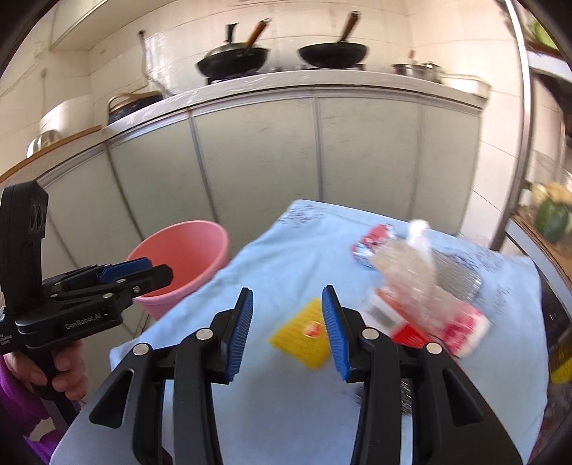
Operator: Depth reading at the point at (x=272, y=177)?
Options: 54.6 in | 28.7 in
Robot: 28.7 in
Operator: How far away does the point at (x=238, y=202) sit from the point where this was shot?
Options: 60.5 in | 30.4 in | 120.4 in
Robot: 30.4 in
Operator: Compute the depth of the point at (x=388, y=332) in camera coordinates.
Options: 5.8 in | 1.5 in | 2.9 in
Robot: 5.8 in
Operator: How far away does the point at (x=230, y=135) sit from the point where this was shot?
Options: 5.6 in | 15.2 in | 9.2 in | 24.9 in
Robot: 24.9 in
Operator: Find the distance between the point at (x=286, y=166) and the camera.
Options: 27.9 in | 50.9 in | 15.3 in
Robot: 27.9 in
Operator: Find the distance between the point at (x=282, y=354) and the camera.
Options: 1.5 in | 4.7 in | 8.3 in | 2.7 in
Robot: 8.3 in
